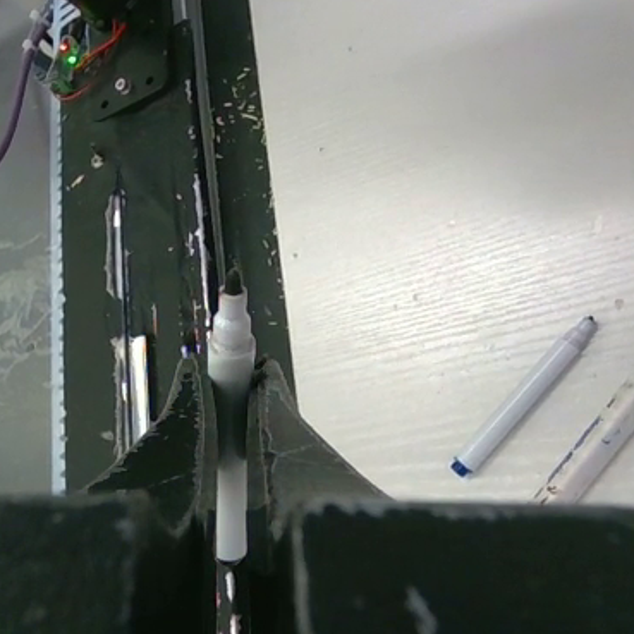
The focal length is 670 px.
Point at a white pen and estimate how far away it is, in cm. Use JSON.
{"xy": [573, 342], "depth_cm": 27.1}
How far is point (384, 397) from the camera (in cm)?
31.3
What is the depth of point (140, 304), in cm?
40.6
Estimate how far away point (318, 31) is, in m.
0.383
